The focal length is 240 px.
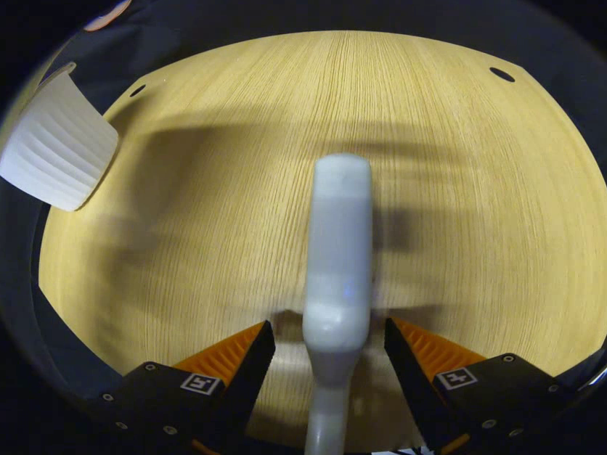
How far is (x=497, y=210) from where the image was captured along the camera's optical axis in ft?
0.467

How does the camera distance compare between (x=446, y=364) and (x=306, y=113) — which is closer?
(x=446, y=364)

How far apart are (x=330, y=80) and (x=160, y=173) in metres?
0.228

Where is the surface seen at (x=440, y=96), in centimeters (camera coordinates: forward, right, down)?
(18.9, 15.1, -16.9)

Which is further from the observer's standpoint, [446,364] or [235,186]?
[235,186]

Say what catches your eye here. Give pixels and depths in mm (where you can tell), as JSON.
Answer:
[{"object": "table", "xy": [472, 175], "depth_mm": 156}, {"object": "white small broom", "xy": [337, 248]}, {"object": "bin", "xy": [58, 150]}]

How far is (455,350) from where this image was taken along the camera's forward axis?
87 mm

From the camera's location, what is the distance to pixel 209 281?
0.552 ft

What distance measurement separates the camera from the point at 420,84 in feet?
0.657

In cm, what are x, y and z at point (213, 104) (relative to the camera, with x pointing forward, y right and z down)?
(23.9, -11.7, -17.3)

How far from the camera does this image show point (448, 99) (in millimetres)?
186

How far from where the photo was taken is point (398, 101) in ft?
0.638

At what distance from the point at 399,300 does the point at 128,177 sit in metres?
0.330

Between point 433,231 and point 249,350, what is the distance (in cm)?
15.0

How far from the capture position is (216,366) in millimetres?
91

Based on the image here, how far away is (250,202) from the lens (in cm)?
18.3

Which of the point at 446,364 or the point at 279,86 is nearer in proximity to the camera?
the point at 446,364

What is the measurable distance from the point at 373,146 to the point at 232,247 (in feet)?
0.488
